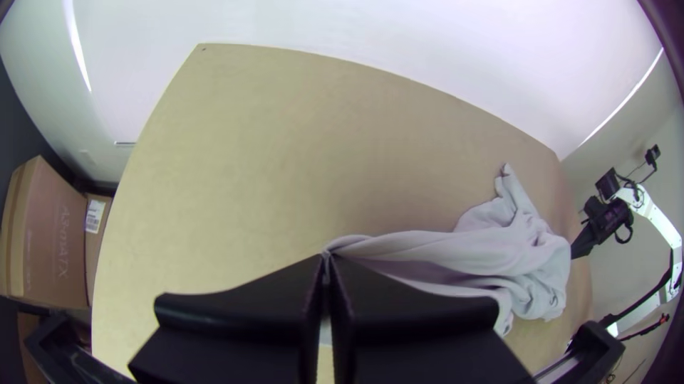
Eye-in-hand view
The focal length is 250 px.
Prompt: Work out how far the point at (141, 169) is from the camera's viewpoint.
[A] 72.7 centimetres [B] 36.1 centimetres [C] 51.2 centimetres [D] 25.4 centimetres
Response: [D] 25.4 centimetres

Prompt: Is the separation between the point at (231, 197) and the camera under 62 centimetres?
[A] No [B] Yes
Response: [B] Yes

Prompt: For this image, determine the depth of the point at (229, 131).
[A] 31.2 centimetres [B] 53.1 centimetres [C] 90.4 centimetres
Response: [A] 31.2 centimetres

